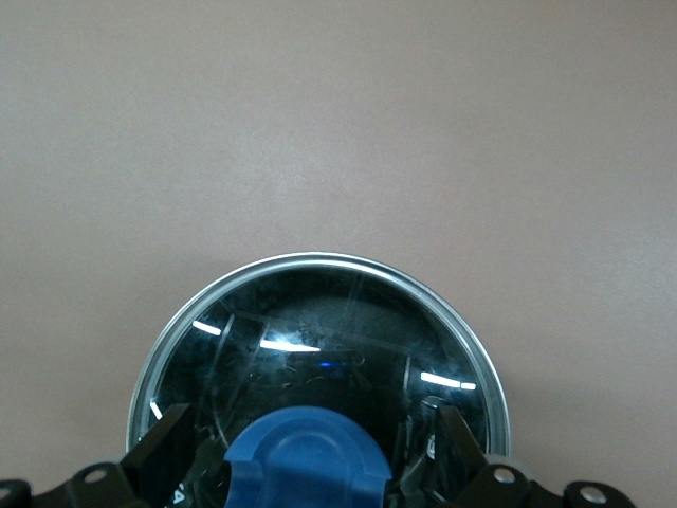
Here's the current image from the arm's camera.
The distance between the lens and point column 431, row 49 is 272 millimeters.
From where the picture was taken, point column 103, row 188 is about 276 millimeters away.
Measured from the camera, point column 350, row 461 is 139 millimeters away.
The camera depth at point column 205, row 37 is 276 millimeters.
From the viewpoint of this photo, point column 475, row 367 is 182 millimeters away.
Point column 361, row 54 appears at a camera distance of 273 millimeters.
Point column 103, row 188 and point column 55, row 50 sit about 102 millimeters from each other.
Point column 55, row 50 has a depth from the camera of 279 millimeters.
